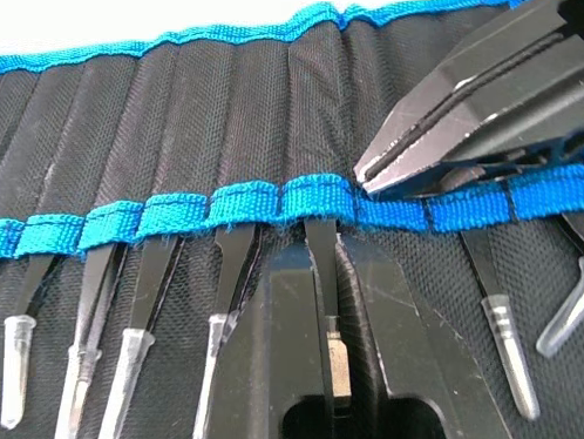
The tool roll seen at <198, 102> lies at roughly 135mm from the camera.
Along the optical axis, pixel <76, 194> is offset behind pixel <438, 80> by 22mm.
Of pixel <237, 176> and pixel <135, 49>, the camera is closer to pixel <237, 176>.
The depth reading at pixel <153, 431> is 93mm.
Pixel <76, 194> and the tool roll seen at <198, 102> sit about 43mm from each other.
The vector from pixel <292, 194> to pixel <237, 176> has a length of 17mm.
